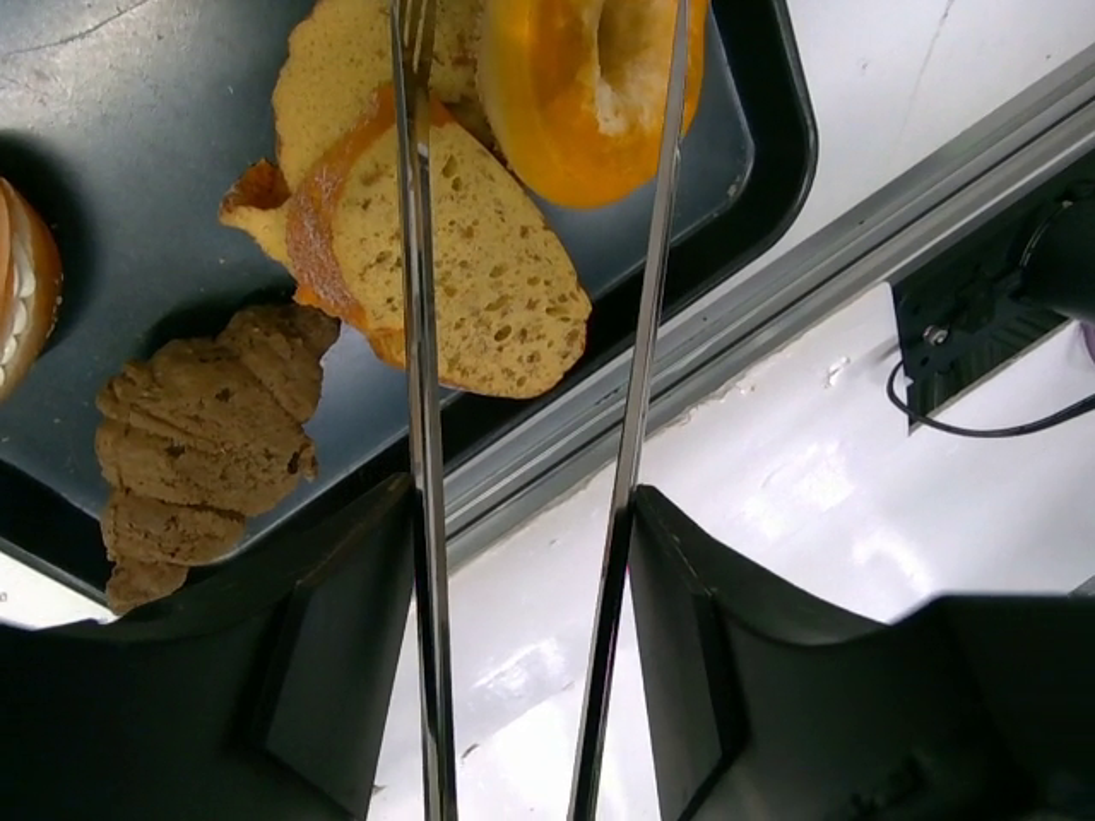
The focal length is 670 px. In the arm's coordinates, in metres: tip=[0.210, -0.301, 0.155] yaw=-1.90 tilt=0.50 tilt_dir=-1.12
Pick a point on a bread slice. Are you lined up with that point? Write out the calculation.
Bread slice: at (464, 257)
Where the gripper would land: (428, 332)
Gap right in the image ~ 0.013 m
Gap up in the image ~ 0.023 m
Image right, in the arm's axes = (cos(yaw), sin(yaw)) = (cos(-1.90), sin(-1.90)) = (-0.323, -0.946)
Image up, in the arm's axes = (-sin(yaw), cos(yaw)) = (0.946, -0.323)
Move = gap right * image right + gap up * image up = 0.013 * (-0.323, -0.946) + 0.023 * (0.946, -0.323) = (0.018, -0.020) m
New position = tip + move = (0.210, -0.301) + (0.018, -0.020) = (0.228, -0.321) m
Distance to move = sqrt(0.018**2 + (-0.020)**2) = 0.027 m
Lined up (within 0.02 m)? 0.027 >= 0.02, so no
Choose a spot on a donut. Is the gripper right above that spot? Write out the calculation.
Donut: at (582, 88)
Where the gripper would land: (428, 332)
Gap right in the image ~ 0.046 m
Gap up in the image ~ 0.074 m
Image right, in the arm's axes = (cos(yaw), sin(yaw)) = (cos(-1.90), sin(-1.90)) = (-0.323, -0.946)
Image up, in the arm's axes = (-sin(yaw), cos(yaw)) = (0.946, -0.323)
Move = gap right * image right + gap up * image up = 0.046 * (-0.323, -0.946) + 0.074 * (0.946, -0.323) = (0.055, -0.067) m
New position = tip + move = (0.210, -0.301) + (0.055, -0.067) = (0.265, -0.368) m
Distance to move = sqrt(0.055**2 + (-0.067)**2) = 0.087 m
Lined up (within 0.02 m)? 0.087 >= 0.02, so no
